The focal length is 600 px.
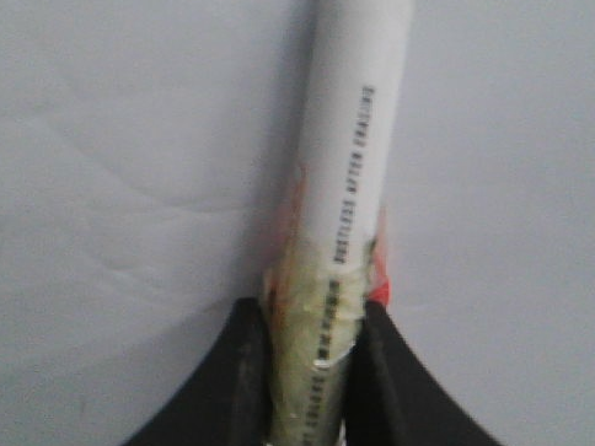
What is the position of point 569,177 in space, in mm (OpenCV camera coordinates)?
(63, -10, 138)

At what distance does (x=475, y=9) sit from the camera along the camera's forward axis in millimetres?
113

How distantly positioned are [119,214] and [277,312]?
3.6 centimetres

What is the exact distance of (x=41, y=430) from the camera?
134 mm

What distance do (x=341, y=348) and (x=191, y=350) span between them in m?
0.044

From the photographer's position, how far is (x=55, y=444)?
13.7 centimetres

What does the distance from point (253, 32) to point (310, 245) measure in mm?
39

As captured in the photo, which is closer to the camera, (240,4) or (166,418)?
(166,418)

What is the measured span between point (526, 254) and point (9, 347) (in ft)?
0.377

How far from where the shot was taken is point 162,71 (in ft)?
0.343

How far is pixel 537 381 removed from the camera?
16.9 cm

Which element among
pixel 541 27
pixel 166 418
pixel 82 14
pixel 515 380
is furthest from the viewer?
pixel 515 380

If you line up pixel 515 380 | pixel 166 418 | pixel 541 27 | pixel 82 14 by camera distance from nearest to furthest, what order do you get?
1. pixel 166 418
2. pixel 82 14
3. pixel 541 27
4. pixel 515 380

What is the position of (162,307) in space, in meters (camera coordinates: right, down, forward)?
(-0.028, 0.017, 0.128)

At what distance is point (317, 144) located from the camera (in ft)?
0.310

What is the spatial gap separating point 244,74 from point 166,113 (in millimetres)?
16

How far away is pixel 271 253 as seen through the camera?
128mm

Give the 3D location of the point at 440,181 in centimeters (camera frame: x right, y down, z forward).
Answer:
(3.1, -0.9, 13.0)

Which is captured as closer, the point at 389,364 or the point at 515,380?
the point at 389,364

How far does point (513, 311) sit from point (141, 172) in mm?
98

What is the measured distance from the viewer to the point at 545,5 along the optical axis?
11.6cm

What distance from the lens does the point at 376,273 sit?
0.134m
